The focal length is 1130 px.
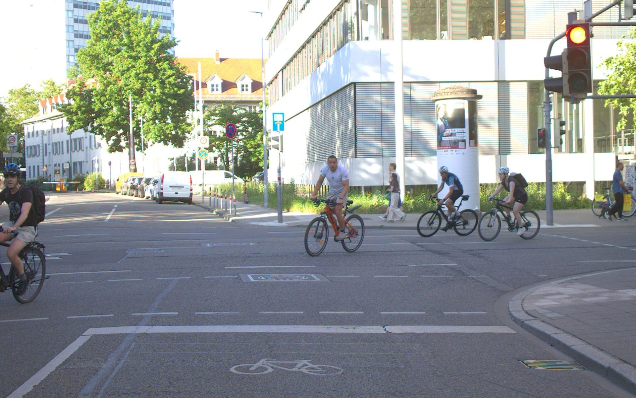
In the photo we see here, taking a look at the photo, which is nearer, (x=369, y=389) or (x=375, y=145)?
(x=369, y=389)

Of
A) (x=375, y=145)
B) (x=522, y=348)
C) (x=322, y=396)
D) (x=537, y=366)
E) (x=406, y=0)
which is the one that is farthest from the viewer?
(x=375, y=145)

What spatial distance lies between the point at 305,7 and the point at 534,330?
201ft

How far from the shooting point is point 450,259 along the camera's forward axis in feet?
64.7

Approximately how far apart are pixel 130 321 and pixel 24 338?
1236 mm

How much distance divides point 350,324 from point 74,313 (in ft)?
11.0

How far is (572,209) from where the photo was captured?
129 feet

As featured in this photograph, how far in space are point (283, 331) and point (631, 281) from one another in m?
6.42

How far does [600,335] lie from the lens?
1071cm

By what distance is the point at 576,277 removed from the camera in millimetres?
17083

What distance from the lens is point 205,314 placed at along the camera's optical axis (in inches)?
499

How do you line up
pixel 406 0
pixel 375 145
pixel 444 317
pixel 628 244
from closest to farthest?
pixel 444 317 → pixel 628 244 → pixel 406 0 → pixel 375 145

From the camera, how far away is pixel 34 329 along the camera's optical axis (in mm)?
11821

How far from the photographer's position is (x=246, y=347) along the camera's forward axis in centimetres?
1033

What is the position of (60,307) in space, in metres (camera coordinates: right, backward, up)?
(-3.07, -13.64, -1.34)

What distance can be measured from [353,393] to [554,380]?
5.71 ft

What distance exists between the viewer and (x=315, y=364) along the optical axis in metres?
9.44

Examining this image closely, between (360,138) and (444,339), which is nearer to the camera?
(444,339)

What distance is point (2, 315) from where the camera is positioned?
522 inches

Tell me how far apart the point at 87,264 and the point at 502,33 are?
34.4 m

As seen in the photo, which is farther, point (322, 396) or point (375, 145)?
point (375, 145)

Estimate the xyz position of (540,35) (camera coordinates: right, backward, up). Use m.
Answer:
(9.47, -47.79, 6.67)

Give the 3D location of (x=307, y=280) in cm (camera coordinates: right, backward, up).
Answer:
(-12, -1630, -122)
